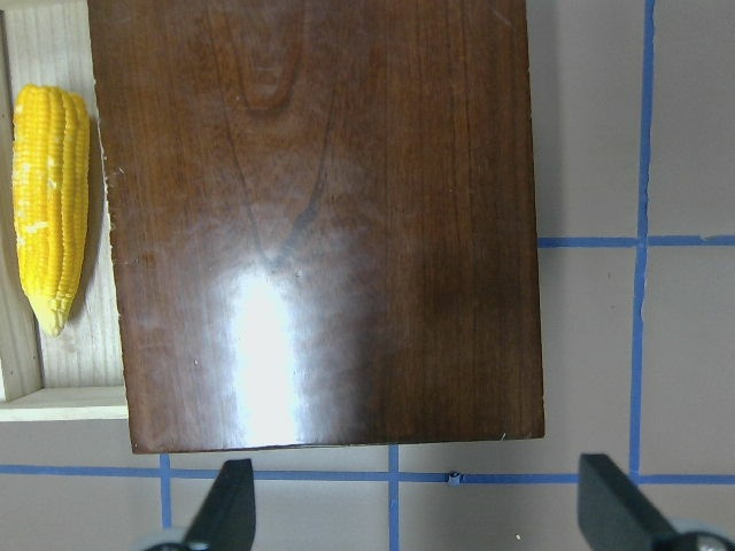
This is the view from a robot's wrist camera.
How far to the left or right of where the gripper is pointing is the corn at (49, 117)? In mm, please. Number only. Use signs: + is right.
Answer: -237
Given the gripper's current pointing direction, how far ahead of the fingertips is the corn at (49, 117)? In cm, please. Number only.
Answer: 22.5
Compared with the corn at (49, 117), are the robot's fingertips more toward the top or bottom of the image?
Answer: bottom
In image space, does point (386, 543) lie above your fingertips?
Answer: no
